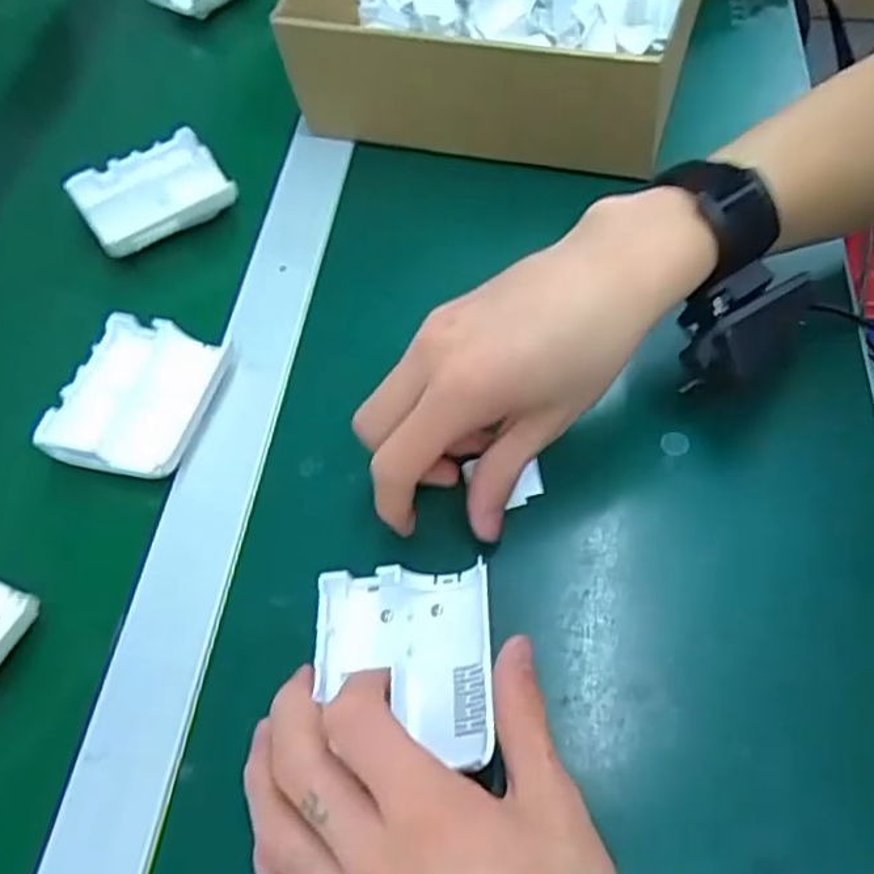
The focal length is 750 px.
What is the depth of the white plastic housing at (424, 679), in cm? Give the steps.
Endpoints: (478, 558), (478, 772)
Physical span ~ 8.3 cm
Span in pixels = 772 - 558 = 214 px
Distance = focal length * physical span / span in pixels = 750 * 8.3 / 214 = 29.1 cm
